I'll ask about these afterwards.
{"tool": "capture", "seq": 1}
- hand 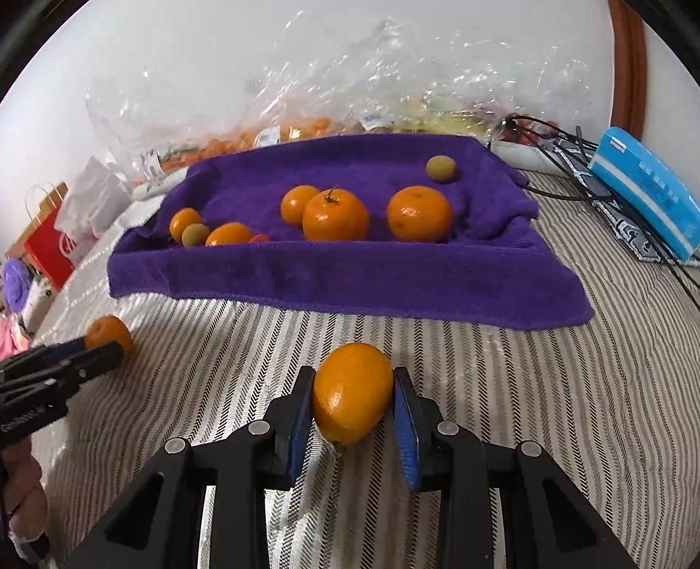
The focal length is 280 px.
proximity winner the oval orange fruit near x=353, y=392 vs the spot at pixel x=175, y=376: oval orange fruit near x=353, y=392
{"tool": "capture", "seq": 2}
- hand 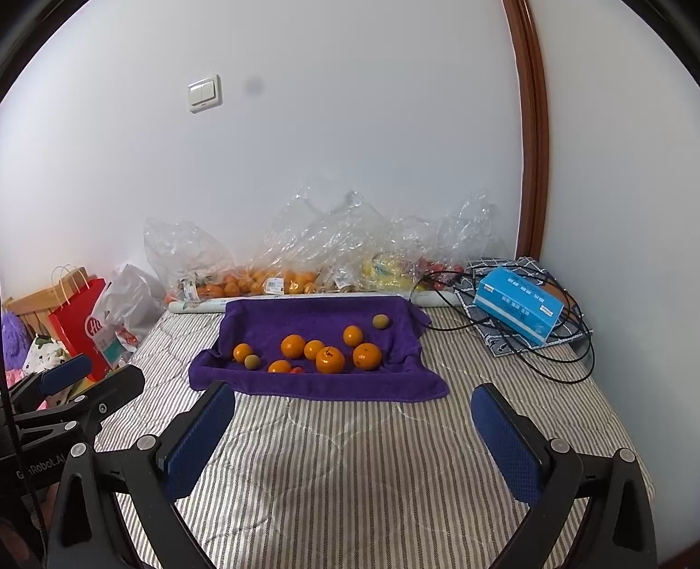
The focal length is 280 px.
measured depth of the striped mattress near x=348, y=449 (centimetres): 30
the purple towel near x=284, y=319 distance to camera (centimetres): 54
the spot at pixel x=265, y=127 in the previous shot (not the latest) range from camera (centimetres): 39
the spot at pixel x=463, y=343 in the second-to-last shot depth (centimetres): 13
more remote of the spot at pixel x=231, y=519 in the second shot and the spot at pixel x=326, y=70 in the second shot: spot at pixel x=326, y=70 in the second shot
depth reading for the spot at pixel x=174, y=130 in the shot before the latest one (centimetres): 36
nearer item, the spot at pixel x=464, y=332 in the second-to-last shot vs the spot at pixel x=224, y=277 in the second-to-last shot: spot at pixel x=464, y=332 in the second-to-last shot
